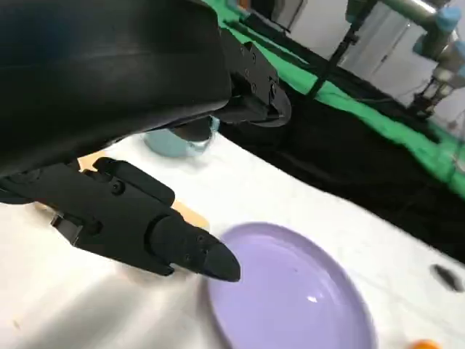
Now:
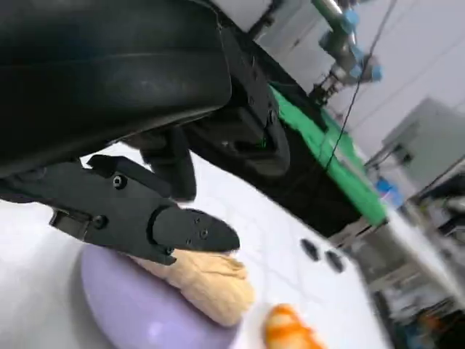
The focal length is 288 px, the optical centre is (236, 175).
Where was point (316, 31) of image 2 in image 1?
[407, 40]
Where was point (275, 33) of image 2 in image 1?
[359, 52]
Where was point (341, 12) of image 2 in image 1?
[433, 11]
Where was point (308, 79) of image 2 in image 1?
[406, 90]
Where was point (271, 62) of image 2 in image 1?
[360, 81]
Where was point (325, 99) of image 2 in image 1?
[430, 108]
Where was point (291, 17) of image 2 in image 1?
[375, 34]
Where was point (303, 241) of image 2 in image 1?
[435, 268]
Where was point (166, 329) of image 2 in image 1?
out of view
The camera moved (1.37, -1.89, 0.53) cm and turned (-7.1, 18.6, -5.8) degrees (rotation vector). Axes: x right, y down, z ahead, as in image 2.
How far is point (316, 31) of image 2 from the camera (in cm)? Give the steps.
Same point in image 1: (407, 40)
Lens distortion: small
Corrected for the turn = (407, 40) rotated by (7.1, -18.6, 5.8) degrees = (317, 28)
Shift in y = 28 - 31 = -3 px, too small to triangulate
Depth ≈ 167.5 cm
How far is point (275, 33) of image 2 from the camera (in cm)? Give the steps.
Same point in image 1: (359, 52)
Lens distortion: small
Corrected for the turn = (359, 52) rotated by (7.1, -18.6, 5.8) degrees = (276, 29)
Shift in y = 29 - 33 = -4 px, too small to triangulate
Depth ≈ 170.1 cm
